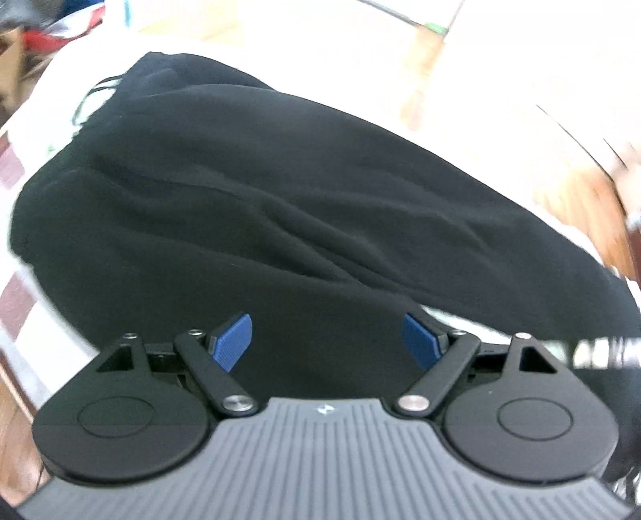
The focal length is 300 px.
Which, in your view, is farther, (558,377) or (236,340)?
(236,340)

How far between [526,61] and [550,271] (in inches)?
44.34

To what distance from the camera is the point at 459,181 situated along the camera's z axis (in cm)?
37.5

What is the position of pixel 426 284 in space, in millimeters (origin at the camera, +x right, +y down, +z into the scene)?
(112, 19, 316)

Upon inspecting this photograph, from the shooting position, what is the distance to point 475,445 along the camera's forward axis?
1.84 inches

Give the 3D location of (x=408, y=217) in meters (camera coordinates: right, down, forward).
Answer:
(0.097, -0.057, 0.333)

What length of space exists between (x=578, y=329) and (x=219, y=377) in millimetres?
520

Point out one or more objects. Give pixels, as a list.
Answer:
- black garment (281, 207)

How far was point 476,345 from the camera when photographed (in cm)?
9.0

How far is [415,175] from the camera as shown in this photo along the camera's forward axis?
359mm

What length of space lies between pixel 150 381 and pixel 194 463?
30 mm

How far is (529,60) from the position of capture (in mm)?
818

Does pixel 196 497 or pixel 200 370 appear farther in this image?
pixel 200 370

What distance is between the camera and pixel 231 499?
39 mm

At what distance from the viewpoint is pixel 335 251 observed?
0.30 metres

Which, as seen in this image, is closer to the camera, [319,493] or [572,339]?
[319,493]

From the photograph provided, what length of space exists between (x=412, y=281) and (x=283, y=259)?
13.8 cm

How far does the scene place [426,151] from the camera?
374mm
